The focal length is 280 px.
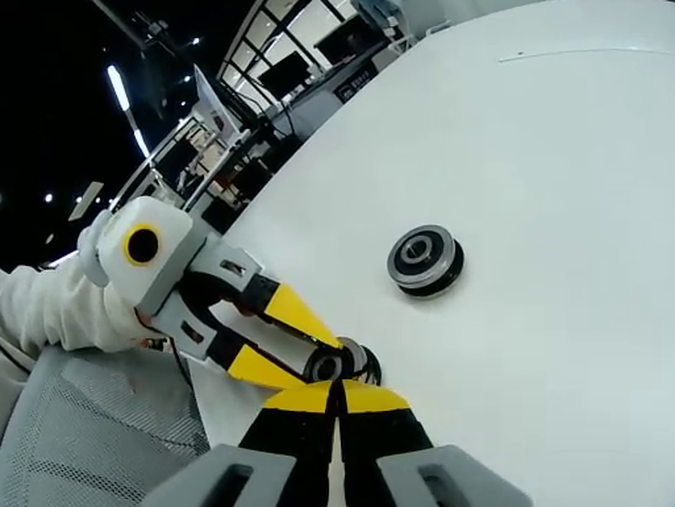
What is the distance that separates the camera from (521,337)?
103 mm

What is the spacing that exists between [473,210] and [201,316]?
0.632ft

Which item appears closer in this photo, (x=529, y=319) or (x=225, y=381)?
(x=529, y=319)

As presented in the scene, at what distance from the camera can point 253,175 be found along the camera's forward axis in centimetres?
311.7

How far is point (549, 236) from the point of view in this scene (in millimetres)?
120

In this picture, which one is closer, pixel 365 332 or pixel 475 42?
pixel 365 332

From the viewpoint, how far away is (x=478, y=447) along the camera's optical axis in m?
0.084

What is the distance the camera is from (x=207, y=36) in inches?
112.00

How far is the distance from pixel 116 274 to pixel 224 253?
7.3 centimetres

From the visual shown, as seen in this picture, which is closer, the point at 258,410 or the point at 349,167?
the point at 258,410

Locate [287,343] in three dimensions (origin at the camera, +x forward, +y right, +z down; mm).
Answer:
(207, -38, 70)

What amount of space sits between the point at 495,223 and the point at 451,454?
139mm

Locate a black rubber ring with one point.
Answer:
(349, 360)

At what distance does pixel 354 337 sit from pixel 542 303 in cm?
11.2

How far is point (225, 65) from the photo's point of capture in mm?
3893

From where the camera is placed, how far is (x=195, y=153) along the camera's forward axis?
2.906 metres

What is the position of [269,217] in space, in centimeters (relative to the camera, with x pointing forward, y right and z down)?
(43.6, -10.9, -5.7)

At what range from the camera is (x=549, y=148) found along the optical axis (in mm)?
150
